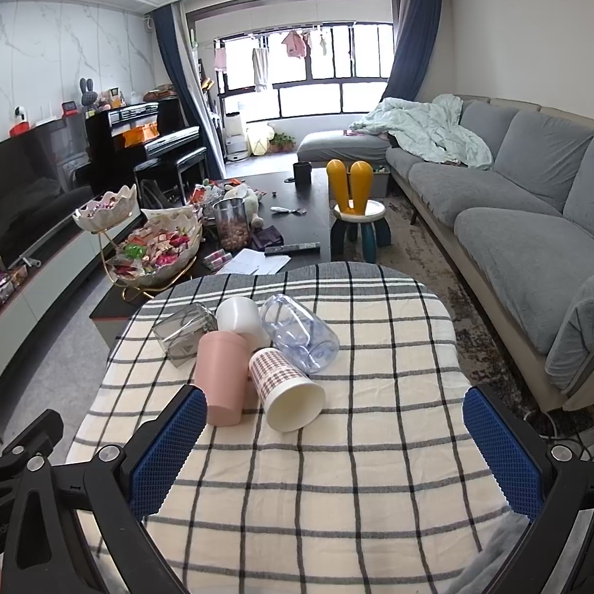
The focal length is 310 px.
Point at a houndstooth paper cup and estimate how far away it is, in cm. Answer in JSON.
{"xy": [292, 401], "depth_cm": 32.0}
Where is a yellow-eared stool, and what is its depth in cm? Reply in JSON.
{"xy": [359, 211], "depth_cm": 142.4}
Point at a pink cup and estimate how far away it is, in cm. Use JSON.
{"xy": [223, 353], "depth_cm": 35.9}
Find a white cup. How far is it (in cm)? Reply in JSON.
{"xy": [236, 315], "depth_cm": 41.9}
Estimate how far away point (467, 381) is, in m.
0.379
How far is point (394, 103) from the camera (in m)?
2.414
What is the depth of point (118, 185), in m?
1.906
